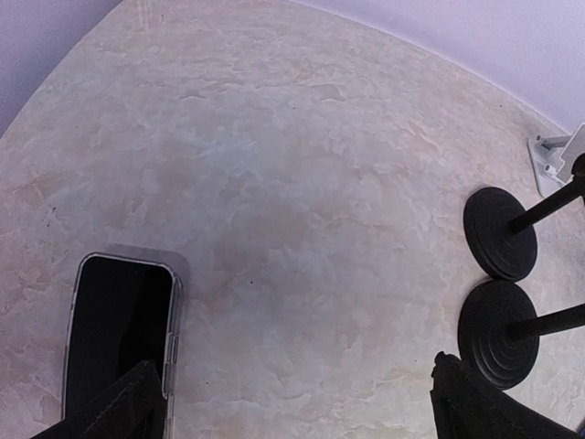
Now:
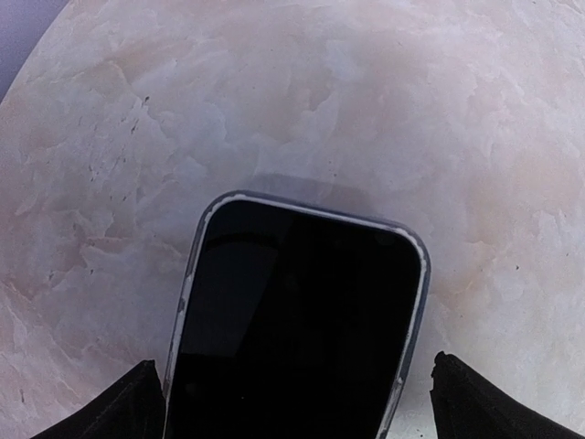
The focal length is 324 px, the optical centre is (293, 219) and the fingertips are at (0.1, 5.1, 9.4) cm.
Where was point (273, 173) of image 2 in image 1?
[115, 244]
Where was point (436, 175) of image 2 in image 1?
[196, 237]
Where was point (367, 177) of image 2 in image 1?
[159, 243]
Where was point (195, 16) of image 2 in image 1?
[78, 157]
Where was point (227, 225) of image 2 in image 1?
[90, 268]
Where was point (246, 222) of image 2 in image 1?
[98, 266]
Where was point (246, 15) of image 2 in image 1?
[104, 156]
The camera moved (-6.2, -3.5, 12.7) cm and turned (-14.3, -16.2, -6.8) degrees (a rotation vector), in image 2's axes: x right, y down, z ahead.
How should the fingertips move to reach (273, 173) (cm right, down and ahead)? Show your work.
Same point in image 1: (115, 244)
Lens distortion: too large to triangulate
Depth by eye ≈ 12.6 cm
Right of the camera = (x − centre x) × depth / focal length = (273 − 293) × 12.6 / 324 = -0.8 cm
Down from the camera = (y − centre y) × depth / focal length = (173 − 219) × 12.6 / 324 = -1.8 cm
From the fingertips = (right, down, depth) − fingertips = (-0.8, -1.8, 12.6) − (0.1, 5.1, 9.4) = (-0.9, -6.9, 3.2) cm
Would the fingertips close on that exact spot? no
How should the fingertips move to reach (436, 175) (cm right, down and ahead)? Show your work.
Same point in image 1: (196, 237)
Lens distortion: too large to triangulate
Depth by eye ≈ 12.4 cm
Right of the camera ≈ 5.9 cm
Down from the camera ≈ -1.8 cm
From the fingertips = (right, down, depth) − fingertips = (5.9, -1.8, 12.4) − (0.1, 5.1, 9.4) = (5.8, -6.9, 3.0) cm
Would the fingertips close on that exact spot? no
